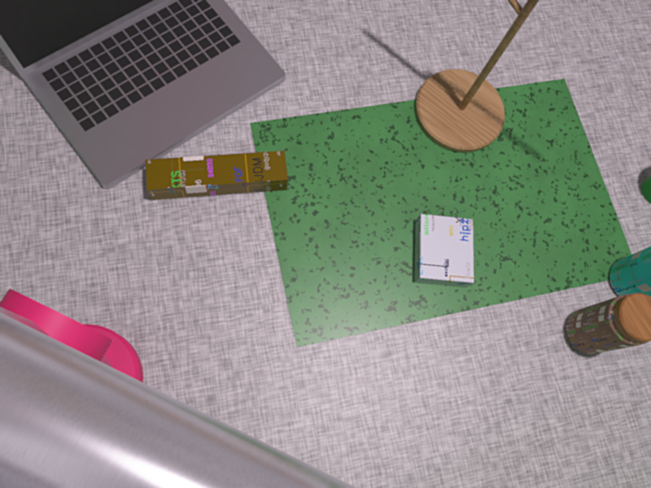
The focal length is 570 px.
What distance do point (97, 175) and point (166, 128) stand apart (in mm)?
114

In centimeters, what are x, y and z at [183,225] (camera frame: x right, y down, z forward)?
(-19.4, -2.5, 77.4)

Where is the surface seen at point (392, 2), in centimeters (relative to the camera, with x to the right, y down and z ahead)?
(11.0, -39.5, 92.6)

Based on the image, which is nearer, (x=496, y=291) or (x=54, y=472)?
(x=54, y=472)

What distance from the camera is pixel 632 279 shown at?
77.5 centimetres

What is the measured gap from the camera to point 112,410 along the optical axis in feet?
0.882

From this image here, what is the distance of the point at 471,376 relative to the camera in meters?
0.761

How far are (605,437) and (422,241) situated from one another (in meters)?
0.357

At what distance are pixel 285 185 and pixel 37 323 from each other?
0.389m

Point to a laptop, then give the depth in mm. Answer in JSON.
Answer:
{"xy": [134, 72], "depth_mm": 818}

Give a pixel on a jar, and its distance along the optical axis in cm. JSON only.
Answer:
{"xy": [611, 324], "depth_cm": 69.3}

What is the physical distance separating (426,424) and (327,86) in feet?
1.665

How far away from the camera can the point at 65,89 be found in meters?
0.798

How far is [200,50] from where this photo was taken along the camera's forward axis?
84.2cm

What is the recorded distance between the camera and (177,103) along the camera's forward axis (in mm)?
813

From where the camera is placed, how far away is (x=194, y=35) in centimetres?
84.8

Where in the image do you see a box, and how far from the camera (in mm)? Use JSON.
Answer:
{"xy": [216, 175], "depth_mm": 760}

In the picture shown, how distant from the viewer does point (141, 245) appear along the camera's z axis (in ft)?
2.490

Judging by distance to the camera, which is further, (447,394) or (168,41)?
(168,41)

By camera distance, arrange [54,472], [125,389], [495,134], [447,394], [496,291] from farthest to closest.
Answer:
1. [495,134]
2. [496,291]
3. [447,394]
4. [125,389]
5. [54,472]
